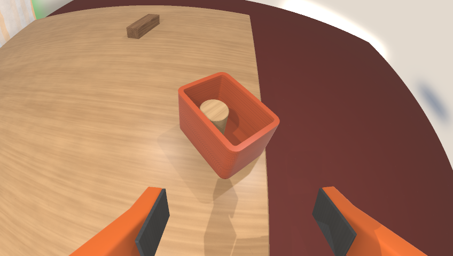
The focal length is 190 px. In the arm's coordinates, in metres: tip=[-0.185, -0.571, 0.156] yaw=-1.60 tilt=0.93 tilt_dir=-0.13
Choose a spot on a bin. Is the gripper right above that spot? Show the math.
Bin: pixel (237, 127)
Spot straight below the gripper: (219, 231)
Offset right in the picture ≈ 0.020 m
Offset up in the picture ≈ 0.135 m
Picture right, in the arm's axes = (cos(yaw), sin(yaw)) = (cos(-1.60), sin(-1.60)) = (-0.029, -1.000)
Picture up, in the arm's axes = (-sin(yaw), cos(yaw)) = (1.000, -0.029)
Move = offset right × picture right + offset up × picture up = 0.020 × (-0.029, -1.000) + 0.135 × (1.000, -0.029) = (0.134, -0.024) m
Goal = tip + move = (-0.185, -0.571) + (0.134, -0.024) = (-0.051, -0.595) m
Length of the move = √(0.134² + (-0.024)²) = 0.136 m
Lined up (within 0.02 m)? 0.136 ≥ 0.02, so no
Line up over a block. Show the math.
Block: pixel (142, 26)
Spot straight below the gripper: (219, 231)
Offset right in the picture ≈ -0.197 m
Offset up in the picture ≈ 0.386 m
Picture right, in the arm's axes = (cos(yaw), sin(yaw)) = (cos(-1.60), sin(-1.60)) = (-0.029, -1.000)
Picture up, in the arm's axes = (-sin(yaw), cos(yaw)) = (1.000, -0.029)
Move = offset right × picture right + offset up × picture up = -0.197 × (-0.029, -1.000) + 0.386 × (1.000, -0.029) = (0.392, 0.186) m
Goal = tip + move = (-0.185, -0.571) + (0.392, 0.186) = (0.207, -0.385) m
Length of the move = √(0.392² + 0.186²) = 0.434 m
Already lined up (within 0.02 m)? 0.434 ≥ 0.02, so no
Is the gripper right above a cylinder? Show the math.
Cylinder: pixel (216, 113)
Spot straight below the gripper: (219, 231)
Offset right in the picture ≈ -0.014 m
Offset up in the picture ≈ 0.106 m
Picture right, in the arm's axes = (cos(yaw), sin(yaw)) = (cos(-1.60), sin(-1.60)) = (-0.029, -1.000)
Picture up, in the arm's axes = (-sin(yaw), cos(yaw)) = (1.000, -0.029)
Move = offset right × picture right + offset up × picture up = -0.014 × (-0.029, -1.000) + 0.106 × (1.000, -0.029) = (0.106, 0.011) m
Goal = tip + move = (-0.185, -0.571) + (0.106, 0.011) = (-0.079, -0.560) m
Length of the move = √(0.106² + 0.011²) = 0.107 m
Lined up (within 0.02 m)? 0.107 ≥ 0.02, so no
